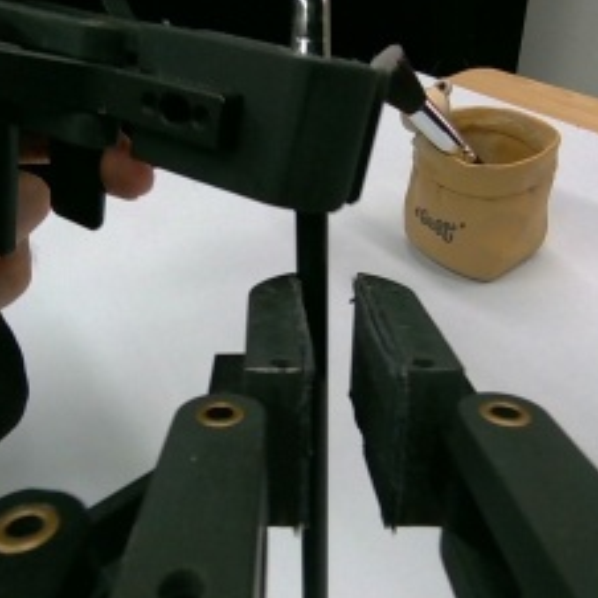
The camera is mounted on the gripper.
**What depth would a depth sensor at the camera report for the tan pouch (m)?**
0.309 m or so.

**how wide would u say the tan pouch is
(in m)**
The tan pouch: about 0.075 m.

